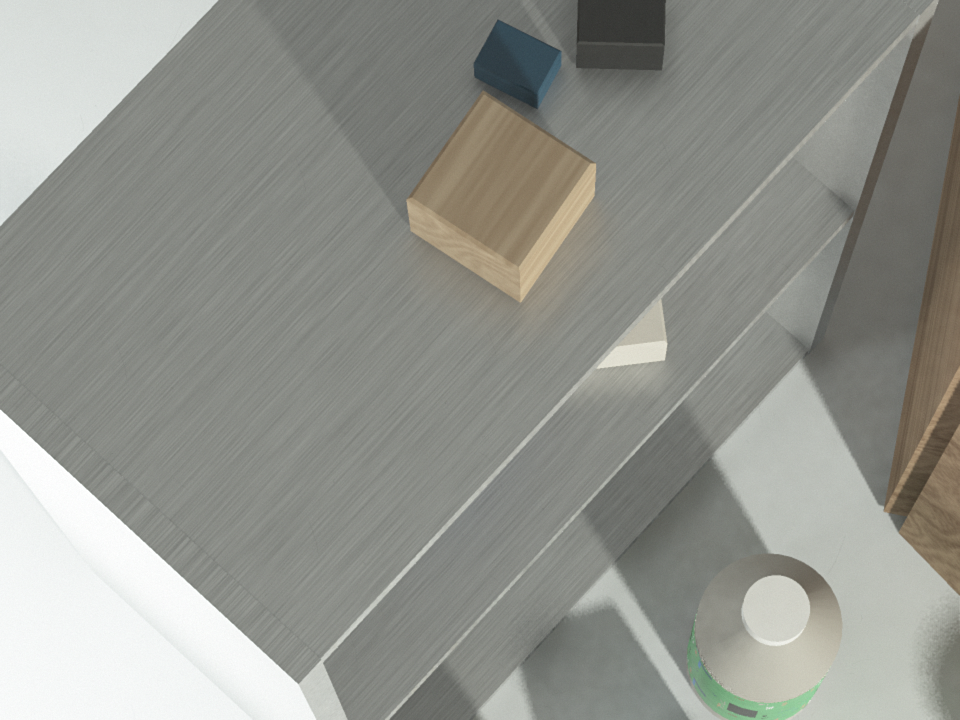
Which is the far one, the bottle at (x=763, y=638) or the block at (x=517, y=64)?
the bottle

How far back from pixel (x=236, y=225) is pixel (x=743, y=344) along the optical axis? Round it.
around 0.6 m

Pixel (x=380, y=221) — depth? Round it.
around 1.3 m

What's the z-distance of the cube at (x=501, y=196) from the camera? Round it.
around 1.3 m

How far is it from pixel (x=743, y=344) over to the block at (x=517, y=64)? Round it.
around 0.6 m

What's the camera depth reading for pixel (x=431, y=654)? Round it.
around 1.6 m

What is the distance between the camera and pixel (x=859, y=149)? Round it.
around 1.5 m

